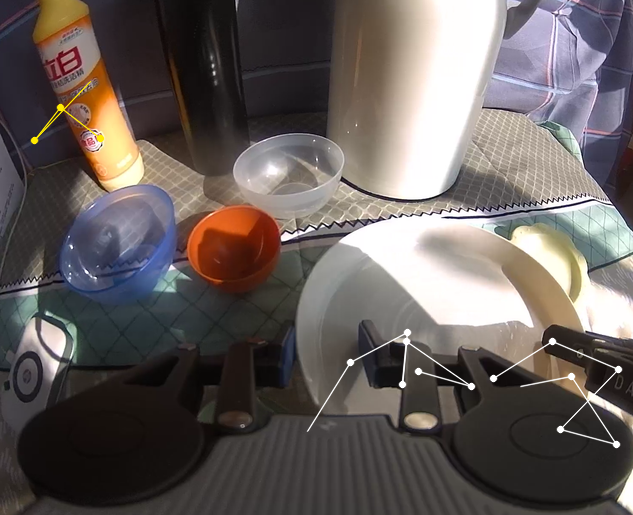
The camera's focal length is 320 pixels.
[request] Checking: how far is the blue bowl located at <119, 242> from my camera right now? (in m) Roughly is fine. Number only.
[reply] 0.23
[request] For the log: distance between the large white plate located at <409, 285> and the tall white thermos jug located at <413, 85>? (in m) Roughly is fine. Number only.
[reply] 0.15
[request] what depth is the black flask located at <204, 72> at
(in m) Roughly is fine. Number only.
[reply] 0.22
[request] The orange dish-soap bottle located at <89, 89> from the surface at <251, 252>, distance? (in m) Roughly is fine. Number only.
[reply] 0.21
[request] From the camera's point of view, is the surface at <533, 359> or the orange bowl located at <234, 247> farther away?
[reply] orange bowl located at <234, 247>
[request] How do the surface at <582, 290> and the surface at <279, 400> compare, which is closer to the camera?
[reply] surface at <279, 400>
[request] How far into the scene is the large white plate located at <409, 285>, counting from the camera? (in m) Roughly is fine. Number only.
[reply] 0.19
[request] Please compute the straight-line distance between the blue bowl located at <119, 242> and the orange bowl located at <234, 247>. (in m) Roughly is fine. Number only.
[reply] 0.10
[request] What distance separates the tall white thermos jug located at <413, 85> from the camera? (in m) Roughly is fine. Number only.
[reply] 0.20
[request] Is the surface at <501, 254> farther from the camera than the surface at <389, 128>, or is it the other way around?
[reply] surface at <389, 128>
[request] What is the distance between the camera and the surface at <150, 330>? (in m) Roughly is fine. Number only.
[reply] 0.21
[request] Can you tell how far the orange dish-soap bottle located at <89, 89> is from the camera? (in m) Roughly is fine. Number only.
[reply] 0.19
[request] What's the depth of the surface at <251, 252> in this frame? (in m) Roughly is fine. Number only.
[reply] 0.24
